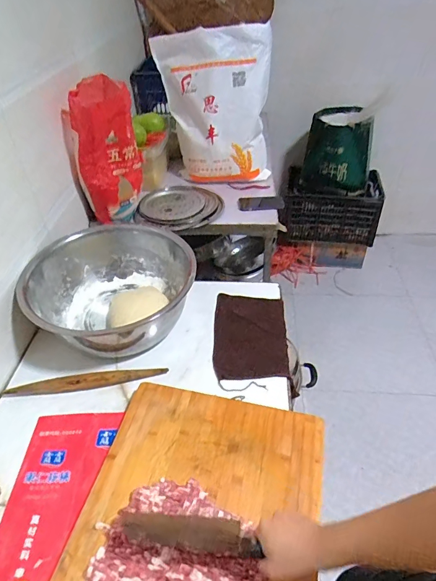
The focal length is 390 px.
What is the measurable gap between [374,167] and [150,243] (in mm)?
1594

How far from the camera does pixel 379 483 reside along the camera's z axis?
1357 millimetres

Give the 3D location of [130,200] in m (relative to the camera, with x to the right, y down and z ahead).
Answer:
(-0.282, -0.290, 1.241)

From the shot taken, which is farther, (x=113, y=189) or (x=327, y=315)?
(x=327, y=315)

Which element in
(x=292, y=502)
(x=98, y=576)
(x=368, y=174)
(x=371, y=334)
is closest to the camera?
(x=98, y=576)

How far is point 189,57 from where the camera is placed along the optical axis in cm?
131.6

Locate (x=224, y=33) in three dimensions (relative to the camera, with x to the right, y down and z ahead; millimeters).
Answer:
(21, -823, 1235)

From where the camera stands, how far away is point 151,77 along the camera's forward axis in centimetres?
178.6

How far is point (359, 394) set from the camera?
5.223 feet

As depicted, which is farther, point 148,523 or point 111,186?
point 111,186

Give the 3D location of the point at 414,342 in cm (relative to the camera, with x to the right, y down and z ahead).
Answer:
(94.6, 25.2, 185.9)

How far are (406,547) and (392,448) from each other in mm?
1185

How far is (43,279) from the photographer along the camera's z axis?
0.924 meters

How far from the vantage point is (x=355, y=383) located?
163.3 cm

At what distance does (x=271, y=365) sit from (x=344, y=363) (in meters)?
0.960

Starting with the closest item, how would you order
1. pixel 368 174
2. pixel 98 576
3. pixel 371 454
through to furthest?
pixel 98 576 < pixel 371 454 < pixel 368 174

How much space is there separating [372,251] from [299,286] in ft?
1.496

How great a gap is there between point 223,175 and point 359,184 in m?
1.165

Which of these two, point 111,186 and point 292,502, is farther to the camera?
point 111,186

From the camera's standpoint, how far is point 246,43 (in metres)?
1.266

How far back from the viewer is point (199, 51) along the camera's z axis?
129.9cm

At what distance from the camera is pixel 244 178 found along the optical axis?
141.7 cm

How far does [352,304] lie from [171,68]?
1.384 metres
